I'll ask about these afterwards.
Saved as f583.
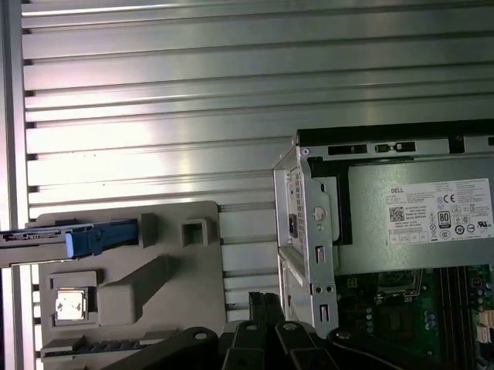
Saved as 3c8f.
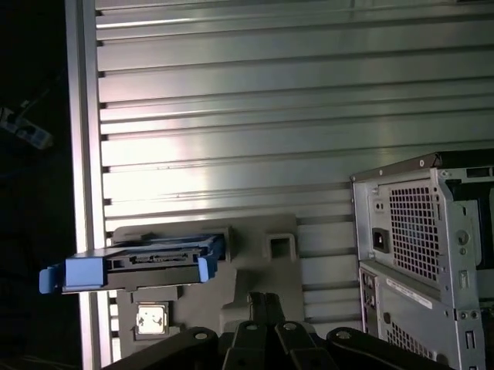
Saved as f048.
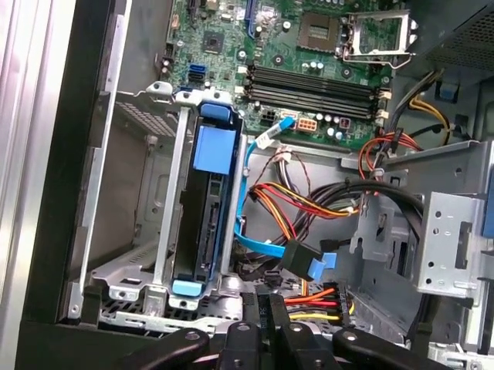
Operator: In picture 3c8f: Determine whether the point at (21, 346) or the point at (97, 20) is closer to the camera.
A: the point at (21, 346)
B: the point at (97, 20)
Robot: B
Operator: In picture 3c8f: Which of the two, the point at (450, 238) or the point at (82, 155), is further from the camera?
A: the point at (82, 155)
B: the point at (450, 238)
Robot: A
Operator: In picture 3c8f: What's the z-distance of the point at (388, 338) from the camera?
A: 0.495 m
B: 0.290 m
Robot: B
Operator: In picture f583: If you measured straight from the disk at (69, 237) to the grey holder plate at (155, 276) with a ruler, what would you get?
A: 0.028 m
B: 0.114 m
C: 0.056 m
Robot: B
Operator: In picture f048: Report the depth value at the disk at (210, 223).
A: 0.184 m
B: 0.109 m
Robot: A
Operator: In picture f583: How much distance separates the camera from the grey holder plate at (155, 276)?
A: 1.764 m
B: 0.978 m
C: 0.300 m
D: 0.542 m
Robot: C
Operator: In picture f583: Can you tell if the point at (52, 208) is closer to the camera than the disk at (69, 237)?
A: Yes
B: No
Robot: B
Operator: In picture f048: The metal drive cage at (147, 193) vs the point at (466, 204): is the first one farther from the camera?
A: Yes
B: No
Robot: A
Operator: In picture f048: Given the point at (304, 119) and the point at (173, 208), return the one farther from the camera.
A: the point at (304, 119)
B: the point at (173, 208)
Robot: A
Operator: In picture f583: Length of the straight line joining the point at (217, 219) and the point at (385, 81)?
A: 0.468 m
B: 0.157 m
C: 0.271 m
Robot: C
